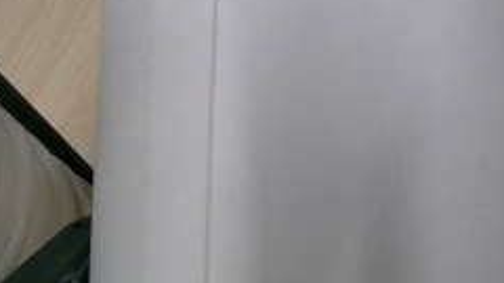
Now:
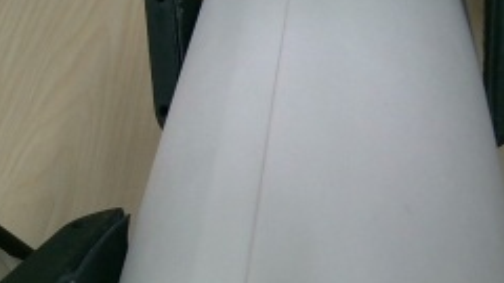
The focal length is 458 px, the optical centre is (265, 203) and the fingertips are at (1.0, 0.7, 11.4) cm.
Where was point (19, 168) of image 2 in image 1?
[86, 89]
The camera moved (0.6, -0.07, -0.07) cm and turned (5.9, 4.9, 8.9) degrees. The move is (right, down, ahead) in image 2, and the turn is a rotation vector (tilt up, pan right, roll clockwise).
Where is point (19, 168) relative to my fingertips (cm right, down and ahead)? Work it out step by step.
Same point in image 1: (86, 89)
Lens distortion: small, but the point shifts too little to triangulate reliably
Depth by eye ~ 23.4 cm
Right of the camera = (x - centre x) * depth / focal length = (19 - 265) * 23.4 / 458 = -12.6 cm
Down from the camera = (y - centre y) * depth / focal length = (168 - 203) * 23.4 / 458 = -1.8 cm
From the fingertips = (right, down, depth) - fingertips = (-12.6, -1.8, 23.4) - (1.0, 0.7, 11.4) = (-13.6, -2.5, 12.0) cm
Between the fingers? no
